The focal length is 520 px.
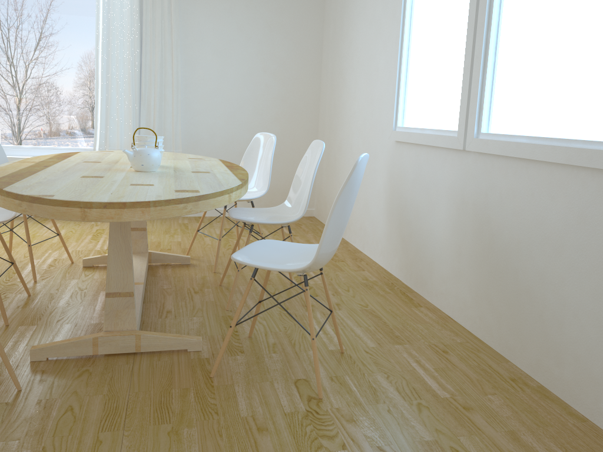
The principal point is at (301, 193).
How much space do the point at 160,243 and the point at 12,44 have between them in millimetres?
2322

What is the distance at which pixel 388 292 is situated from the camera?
3.15 meters

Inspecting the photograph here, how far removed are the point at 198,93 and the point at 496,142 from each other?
10.8 feet

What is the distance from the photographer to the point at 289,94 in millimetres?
5183

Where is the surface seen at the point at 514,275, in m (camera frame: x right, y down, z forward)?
(0.93, 0.36, 2.28)

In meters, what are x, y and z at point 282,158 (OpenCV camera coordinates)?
(-0.19, -0.35, 5.27)

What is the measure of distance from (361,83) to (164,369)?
2.79 m

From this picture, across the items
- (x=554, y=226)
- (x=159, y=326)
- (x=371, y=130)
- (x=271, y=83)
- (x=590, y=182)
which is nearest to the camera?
(x=590, y=182)

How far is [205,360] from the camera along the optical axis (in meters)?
2.18

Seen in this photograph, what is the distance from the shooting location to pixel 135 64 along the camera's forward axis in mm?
4701

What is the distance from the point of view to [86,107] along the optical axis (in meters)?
4.84

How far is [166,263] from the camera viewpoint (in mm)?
3510

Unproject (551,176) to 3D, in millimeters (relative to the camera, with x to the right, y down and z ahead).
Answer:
(993, -67, 2070)

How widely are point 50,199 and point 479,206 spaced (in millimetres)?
1889

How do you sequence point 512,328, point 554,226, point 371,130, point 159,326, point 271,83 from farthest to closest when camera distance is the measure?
1. point 271,83
2. point 371,130
3. point 159,326
4. point 512,328
5. point 554,226

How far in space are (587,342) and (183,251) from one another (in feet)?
8.96

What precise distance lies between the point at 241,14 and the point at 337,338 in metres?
3.53

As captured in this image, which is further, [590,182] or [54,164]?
[54,164]

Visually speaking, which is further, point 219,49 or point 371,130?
point 219,49

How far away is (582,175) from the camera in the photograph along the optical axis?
191 centimetres

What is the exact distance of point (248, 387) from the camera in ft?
6.49

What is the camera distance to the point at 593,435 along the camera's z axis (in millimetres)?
1776

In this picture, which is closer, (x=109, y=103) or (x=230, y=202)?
(x=230, y=202)
